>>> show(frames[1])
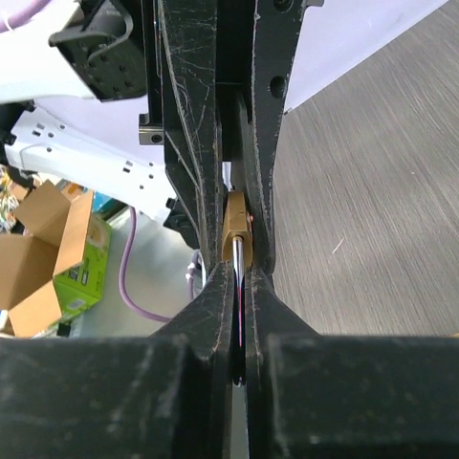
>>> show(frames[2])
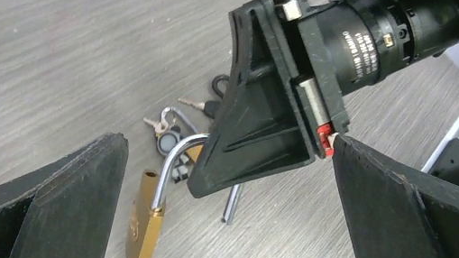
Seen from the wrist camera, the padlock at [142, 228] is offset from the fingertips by 5.9 cm left.
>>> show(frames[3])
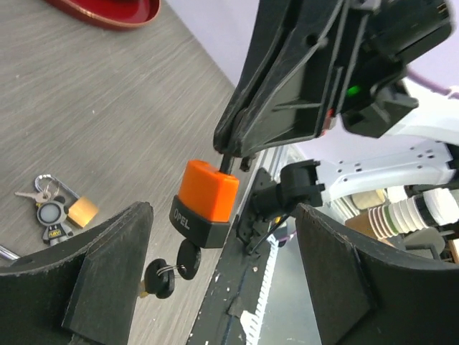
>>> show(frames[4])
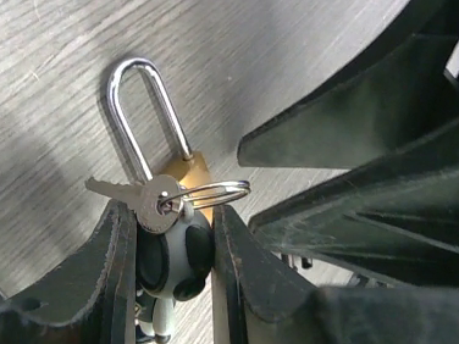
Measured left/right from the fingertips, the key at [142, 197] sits 0.8 cm left.
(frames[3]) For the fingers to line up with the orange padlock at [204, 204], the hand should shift 1.1 cm left.
